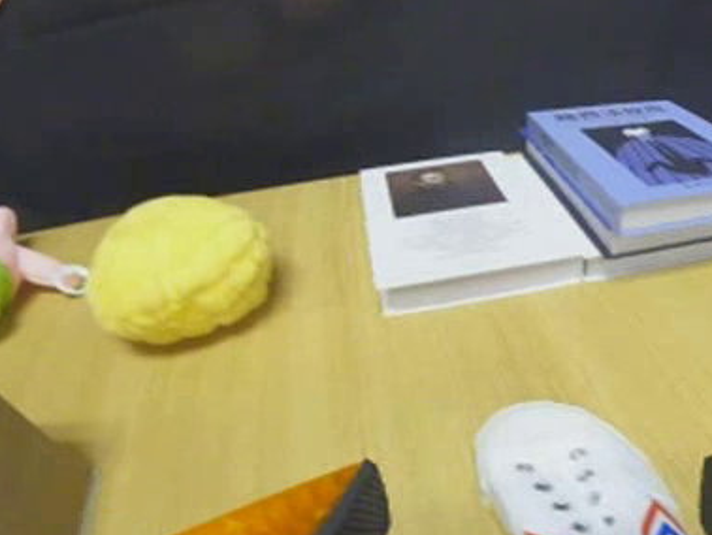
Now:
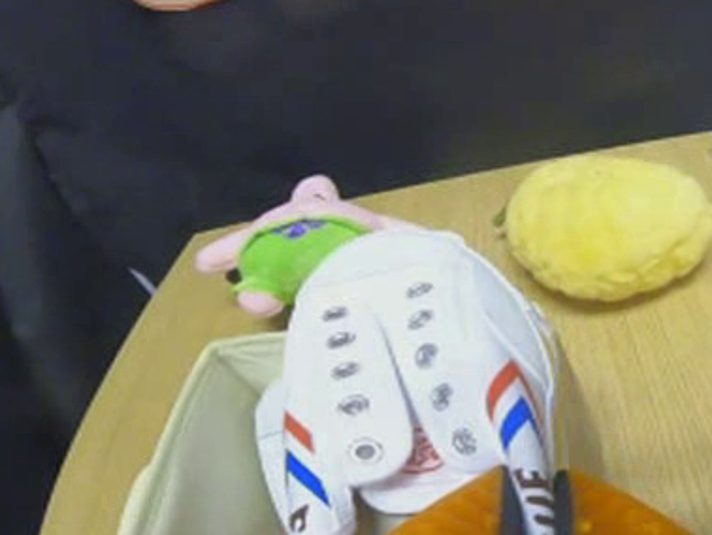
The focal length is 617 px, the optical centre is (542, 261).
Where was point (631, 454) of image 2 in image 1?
[109, 505]
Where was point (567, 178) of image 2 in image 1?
[134, 219]
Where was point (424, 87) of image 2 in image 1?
[123, 120]
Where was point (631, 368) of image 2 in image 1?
[152, 414]
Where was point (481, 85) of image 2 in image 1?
[173, 118]
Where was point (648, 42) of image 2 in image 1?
[336, 74]
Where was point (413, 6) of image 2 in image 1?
[116, 39]
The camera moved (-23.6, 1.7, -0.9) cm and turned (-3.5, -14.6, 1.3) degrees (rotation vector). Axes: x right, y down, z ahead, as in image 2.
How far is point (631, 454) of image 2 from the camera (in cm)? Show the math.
Same point in image 1: (109, 505)
Lens distortion: too large to triangulate
Estimated depth: about 36.8 cm
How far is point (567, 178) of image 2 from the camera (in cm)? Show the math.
Same point in image 1: (134, 219)
Lens distortion: too large to triangulate
Estimated depth: about 49.6 cm
